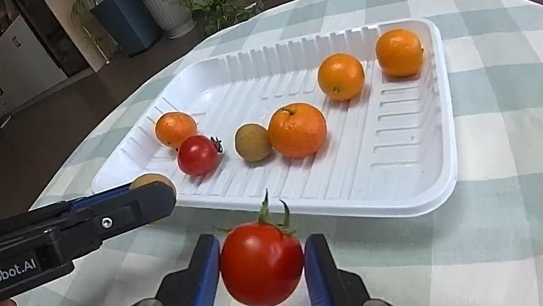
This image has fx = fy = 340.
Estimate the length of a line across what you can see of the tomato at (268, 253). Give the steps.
Real size ≈ 3.1 cm
Edge pixels: (230, 294), (291, 230)
Apparent size = √((291 - 230)² + (294 - 230)²) = 88 px
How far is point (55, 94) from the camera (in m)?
2.831
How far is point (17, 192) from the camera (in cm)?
171.1
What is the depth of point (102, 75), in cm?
238.8
